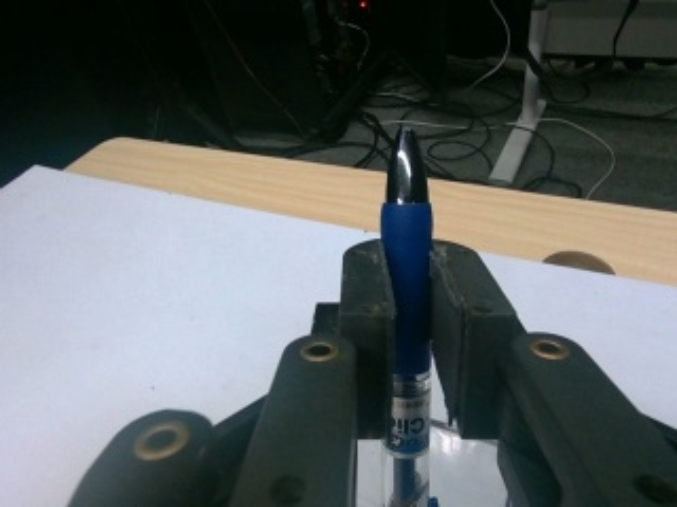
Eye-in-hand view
### What's the depth of the blue pen in this frame?
Approximately 0.097 m

